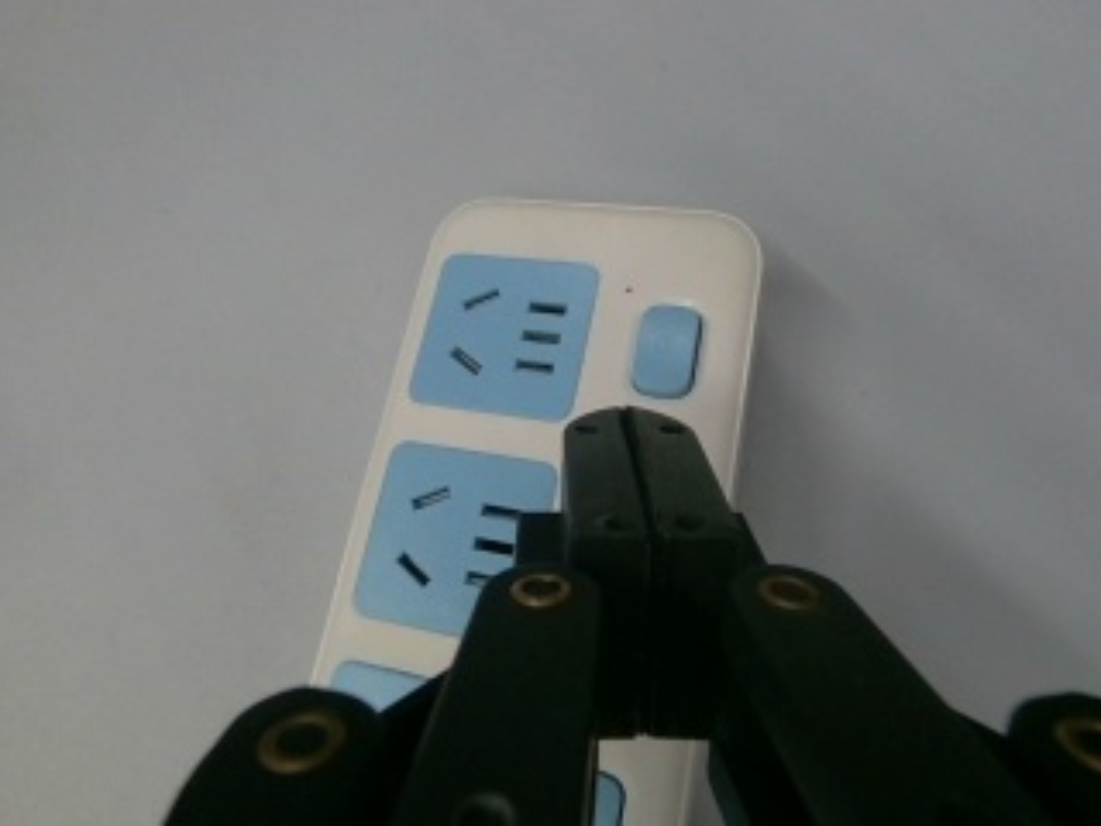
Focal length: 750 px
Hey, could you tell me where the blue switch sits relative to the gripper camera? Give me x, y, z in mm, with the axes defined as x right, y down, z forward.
(22, -12, 143)
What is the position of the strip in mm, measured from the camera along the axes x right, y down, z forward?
(6, -17, 149)
